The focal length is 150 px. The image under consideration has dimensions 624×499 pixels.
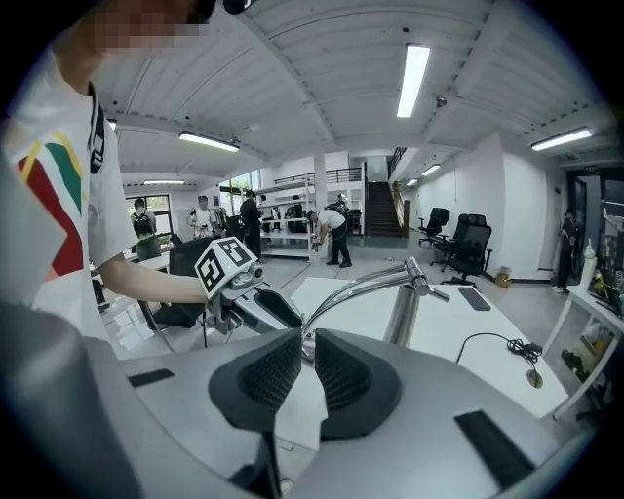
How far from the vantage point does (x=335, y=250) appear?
3.249 meters

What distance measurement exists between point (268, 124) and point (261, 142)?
2.489ft

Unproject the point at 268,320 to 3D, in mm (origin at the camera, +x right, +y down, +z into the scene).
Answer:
(-59, 97, 206)

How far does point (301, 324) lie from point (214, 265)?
0.175m

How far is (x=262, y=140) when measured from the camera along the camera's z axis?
2.798 meters

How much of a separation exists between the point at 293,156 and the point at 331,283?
12.468 ft

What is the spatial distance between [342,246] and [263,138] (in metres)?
2.972

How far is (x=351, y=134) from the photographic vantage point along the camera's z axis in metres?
2.675

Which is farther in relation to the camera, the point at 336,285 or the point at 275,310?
the point at 336,285

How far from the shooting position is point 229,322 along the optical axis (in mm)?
228

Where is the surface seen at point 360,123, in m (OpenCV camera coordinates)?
(1.017, -2.583, 2.251)

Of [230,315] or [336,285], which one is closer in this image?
[230,315]

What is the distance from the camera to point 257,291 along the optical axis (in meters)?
0.254

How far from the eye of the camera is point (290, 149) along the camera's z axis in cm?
333.0

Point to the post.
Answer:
(402,313)

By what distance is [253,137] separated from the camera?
2.610m

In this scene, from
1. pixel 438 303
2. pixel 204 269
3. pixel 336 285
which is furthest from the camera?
pixel 336 285

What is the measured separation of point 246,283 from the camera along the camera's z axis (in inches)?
9.26
